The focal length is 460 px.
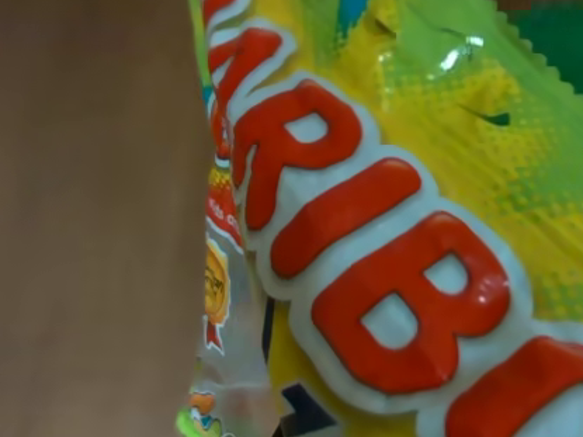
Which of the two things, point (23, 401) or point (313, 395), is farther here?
point (23, 401)

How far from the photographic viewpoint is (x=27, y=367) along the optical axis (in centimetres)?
26.6

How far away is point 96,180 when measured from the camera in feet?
0.888

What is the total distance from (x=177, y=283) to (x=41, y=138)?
0.404 ft

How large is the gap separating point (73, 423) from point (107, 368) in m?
0.033

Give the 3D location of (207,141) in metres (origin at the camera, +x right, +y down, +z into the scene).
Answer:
(-0.045, -0.042, 0.255)

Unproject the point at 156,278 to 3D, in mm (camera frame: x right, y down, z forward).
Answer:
(-71, 32, 253)

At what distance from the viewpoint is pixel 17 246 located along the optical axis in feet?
0.915

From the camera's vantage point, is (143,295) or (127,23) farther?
(127,23)

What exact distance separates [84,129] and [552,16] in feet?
0.853

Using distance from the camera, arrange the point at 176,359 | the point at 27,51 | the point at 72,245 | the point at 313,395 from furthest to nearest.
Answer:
the point at 27,51 > the point at 72,245 > the point at 176,359 > the point at 313,395

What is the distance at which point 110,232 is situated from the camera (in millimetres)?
264

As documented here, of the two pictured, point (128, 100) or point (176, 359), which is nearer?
point (176, 359)

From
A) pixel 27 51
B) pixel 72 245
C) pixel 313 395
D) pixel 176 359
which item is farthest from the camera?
pixel 27 51

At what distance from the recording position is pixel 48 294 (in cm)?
26.9

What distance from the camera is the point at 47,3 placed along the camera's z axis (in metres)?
0.296

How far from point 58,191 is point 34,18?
0.112m

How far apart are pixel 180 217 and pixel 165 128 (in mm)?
51

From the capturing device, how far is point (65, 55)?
28.8 cm

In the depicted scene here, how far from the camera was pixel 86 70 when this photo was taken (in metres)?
0.282

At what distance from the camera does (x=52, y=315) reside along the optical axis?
0.874 feet

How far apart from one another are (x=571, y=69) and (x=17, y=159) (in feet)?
1.009

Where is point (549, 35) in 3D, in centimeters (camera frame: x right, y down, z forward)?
(12.7, -9.0, 20.8)
